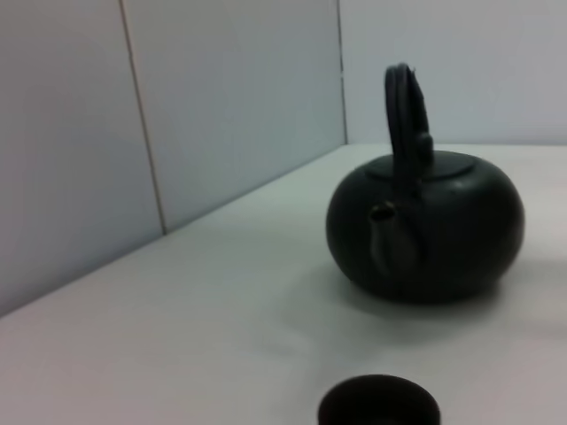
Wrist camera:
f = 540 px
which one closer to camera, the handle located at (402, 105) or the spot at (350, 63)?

The handle located at (402, 105) is nearer the lens.

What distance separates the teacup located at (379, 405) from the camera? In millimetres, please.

It's roughly 234 millimetres from the lens.

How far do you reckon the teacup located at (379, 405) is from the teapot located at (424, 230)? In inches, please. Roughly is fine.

I get 5 inches.

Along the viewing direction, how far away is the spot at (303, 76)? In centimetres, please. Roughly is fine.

72 centimetres from the camera.

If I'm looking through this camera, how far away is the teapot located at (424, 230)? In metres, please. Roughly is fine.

0.33 metres, roughly.

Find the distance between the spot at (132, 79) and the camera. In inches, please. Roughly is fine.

Maybe 20 inches.

